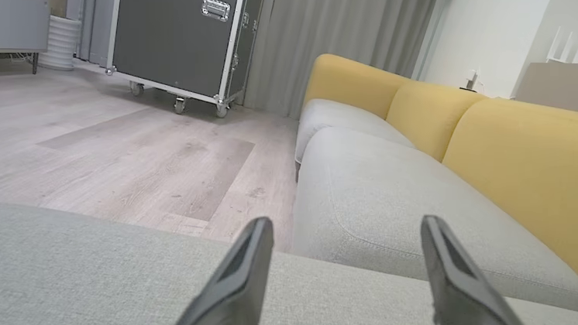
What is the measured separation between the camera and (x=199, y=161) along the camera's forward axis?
184.8 centimetres

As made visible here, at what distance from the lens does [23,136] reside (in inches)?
62.97

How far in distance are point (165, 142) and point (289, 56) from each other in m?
1.956

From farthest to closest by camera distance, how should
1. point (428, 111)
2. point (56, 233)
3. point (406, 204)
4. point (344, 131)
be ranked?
point (428, 111), point (344, 131), point (406, 204), point (56, 233)

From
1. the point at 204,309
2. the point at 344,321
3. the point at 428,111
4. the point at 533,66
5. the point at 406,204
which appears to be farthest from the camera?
the point at 428,111

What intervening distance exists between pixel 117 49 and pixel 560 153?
2.486 metres

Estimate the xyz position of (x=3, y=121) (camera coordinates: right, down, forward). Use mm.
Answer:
(-1156, -164, 1699)

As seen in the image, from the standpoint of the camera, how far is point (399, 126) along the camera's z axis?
239.7cm

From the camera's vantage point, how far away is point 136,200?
130.3 cm

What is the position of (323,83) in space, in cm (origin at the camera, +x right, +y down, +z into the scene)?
(25.8, -57.3, 282.5)

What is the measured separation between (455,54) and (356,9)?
1.178 metres

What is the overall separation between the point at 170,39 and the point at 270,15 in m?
1.293

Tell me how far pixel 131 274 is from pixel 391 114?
2.517 m

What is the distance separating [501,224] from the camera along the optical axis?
81.7 cm

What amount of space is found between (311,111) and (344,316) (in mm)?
1933

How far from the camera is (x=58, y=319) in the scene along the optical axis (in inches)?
10.34

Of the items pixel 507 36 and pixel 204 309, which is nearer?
pixel 204 309

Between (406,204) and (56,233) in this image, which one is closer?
(56,233)

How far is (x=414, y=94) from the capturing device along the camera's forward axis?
227.9 cm

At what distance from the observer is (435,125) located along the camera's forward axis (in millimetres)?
1788

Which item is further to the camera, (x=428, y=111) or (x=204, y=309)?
(x=428, y=111)

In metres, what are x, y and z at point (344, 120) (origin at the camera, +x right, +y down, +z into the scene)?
(0.281, -0.213, 1.919)

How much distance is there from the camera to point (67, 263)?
0.329 metres
